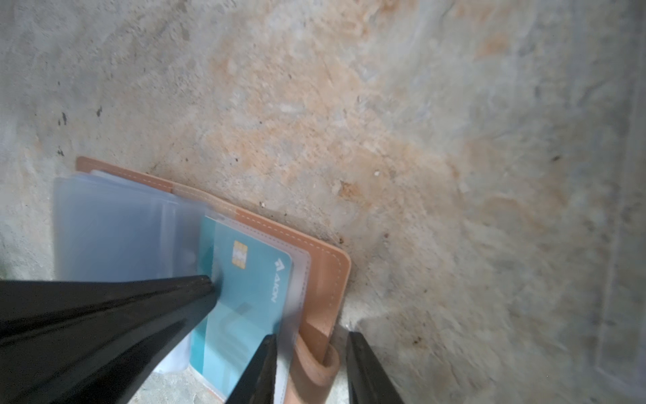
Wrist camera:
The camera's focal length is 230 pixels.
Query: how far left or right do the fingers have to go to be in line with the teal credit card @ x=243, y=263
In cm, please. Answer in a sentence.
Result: With respect to the gripper tips, the lateral displacement of the teal credit card @ x=243, y=263 is 3.4 centimetres to the left.
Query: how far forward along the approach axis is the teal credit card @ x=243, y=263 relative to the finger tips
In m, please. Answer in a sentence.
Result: The along-axis distance from the fingertips to the teal credit card @ x=243, y=263 works out to 0.023 metres.
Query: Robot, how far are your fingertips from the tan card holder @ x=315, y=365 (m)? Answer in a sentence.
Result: The distance separating the tan card holder @ x=315, y=365 from the fingertips is 0.007 metres.
